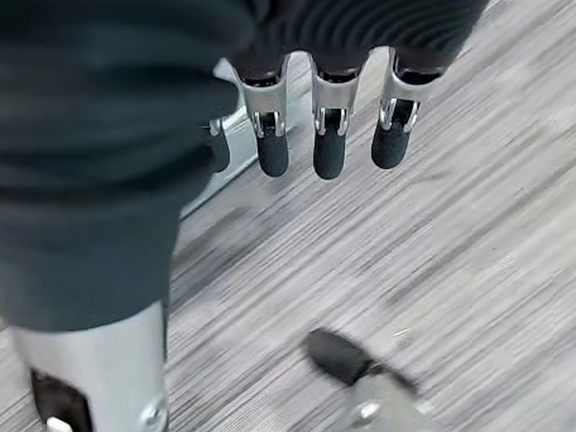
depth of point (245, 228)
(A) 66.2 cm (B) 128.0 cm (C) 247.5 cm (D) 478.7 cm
(A) 66.2 cm
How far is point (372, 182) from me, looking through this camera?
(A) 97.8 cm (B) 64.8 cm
(B) 64.8 cm
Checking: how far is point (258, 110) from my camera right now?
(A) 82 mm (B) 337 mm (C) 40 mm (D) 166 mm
(D) 166 mm
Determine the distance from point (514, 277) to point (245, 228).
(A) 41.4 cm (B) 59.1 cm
(A) 41.4 cm
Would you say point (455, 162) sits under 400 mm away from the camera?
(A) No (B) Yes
(A) No
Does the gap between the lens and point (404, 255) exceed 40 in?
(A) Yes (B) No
(B) No
